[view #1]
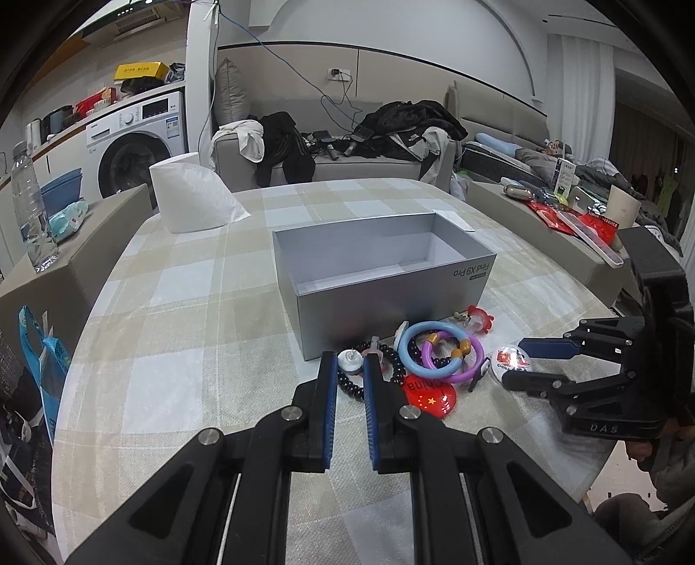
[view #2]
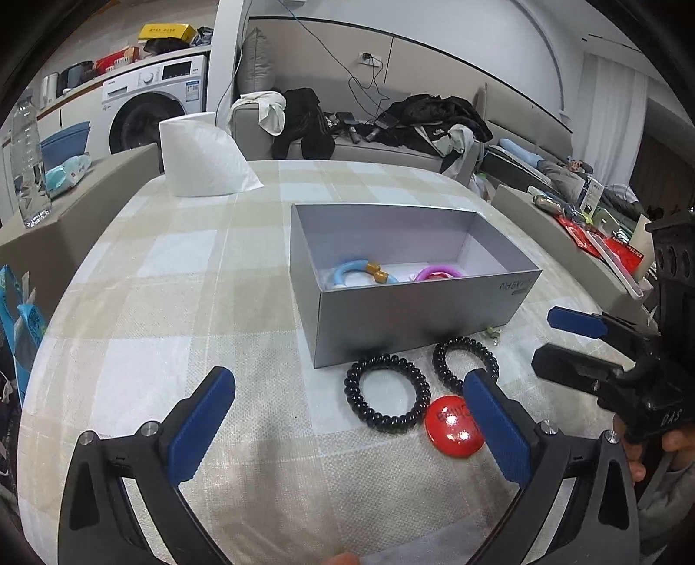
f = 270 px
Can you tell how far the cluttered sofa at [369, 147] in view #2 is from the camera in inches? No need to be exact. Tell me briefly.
45 inches.
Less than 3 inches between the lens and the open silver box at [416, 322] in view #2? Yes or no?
No.
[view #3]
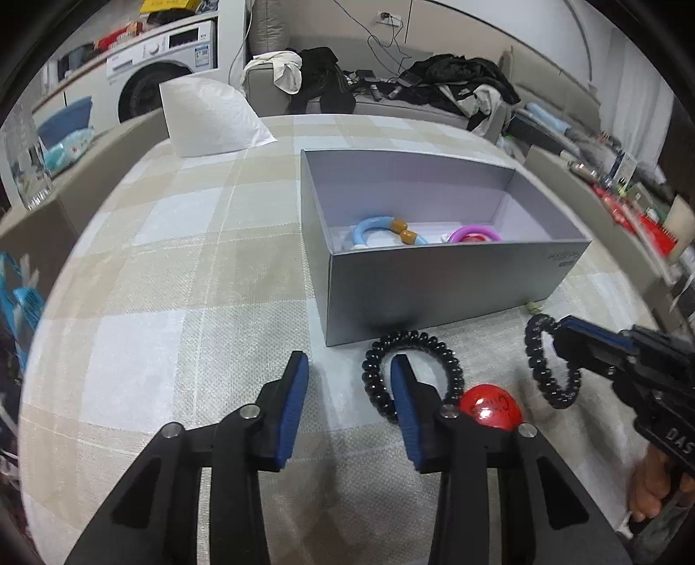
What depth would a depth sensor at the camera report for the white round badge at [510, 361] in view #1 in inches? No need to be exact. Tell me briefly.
8 inches, roughly.
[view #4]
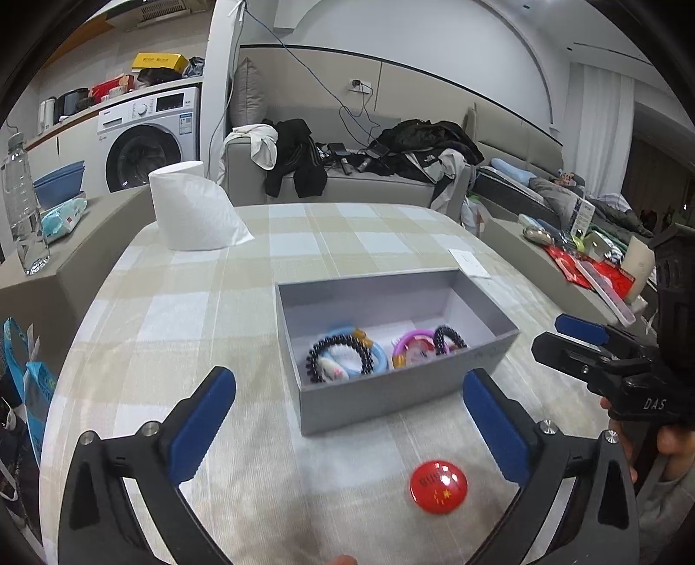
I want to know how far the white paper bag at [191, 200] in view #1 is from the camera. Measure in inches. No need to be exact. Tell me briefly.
Maybe 14 inches.
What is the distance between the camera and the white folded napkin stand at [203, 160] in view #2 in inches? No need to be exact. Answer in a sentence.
It's about 12 inches away.
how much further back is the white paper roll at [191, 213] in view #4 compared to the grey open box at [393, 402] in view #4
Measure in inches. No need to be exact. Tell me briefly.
Just about 6 inches.
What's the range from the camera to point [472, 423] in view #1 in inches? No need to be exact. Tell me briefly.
Somewhere near 6 inches.
